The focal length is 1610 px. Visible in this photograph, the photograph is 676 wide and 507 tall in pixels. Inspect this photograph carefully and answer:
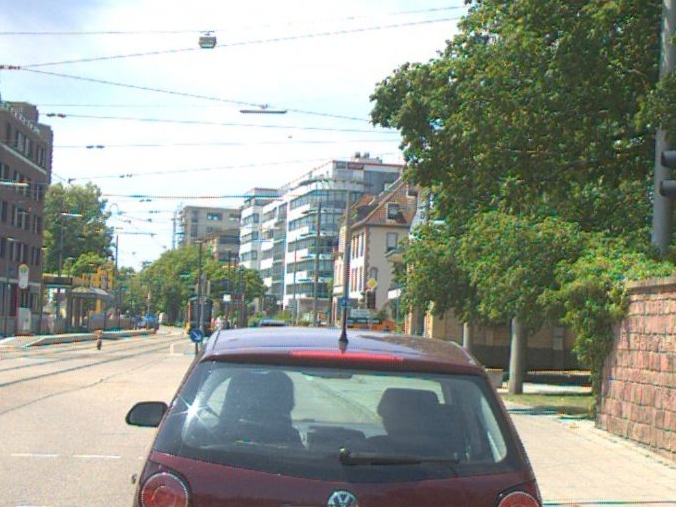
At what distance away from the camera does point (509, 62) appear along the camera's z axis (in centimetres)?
2606

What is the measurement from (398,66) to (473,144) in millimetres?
3111

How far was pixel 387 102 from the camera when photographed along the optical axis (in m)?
28.9

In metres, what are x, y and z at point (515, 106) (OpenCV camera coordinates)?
(2.90, -2.28, 26.57)

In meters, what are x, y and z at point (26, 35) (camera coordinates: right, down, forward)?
(-8.22, -5.46, 42.74)

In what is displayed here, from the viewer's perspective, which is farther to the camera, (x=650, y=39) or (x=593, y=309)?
(x=650, y=39)

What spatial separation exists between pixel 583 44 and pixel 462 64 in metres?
2.74

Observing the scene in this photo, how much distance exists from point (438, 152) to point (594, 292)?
7833mm

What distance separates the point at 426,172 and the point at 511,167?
5.18 feet

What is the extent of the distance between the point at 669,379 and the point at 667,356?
36 centimetres

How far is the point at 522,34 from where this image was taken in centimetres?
2446

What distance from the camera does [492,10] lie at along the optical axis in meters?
27.1

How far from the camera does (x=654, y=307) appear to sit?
20.5 metres

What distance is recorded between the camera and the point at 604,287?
2243 cm

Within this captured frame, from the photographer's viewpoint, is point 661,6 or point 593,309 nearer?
point 593,309

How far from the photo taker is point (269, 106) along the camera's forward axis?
5869cm

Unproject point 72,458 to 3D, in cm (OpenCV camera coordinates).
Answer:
(-278, 204, 1681)

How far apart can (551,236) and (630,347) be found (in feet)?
56.9

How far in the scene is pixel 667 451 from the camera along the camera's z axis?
19327mm

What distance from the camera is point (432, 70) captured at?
88.9 ft
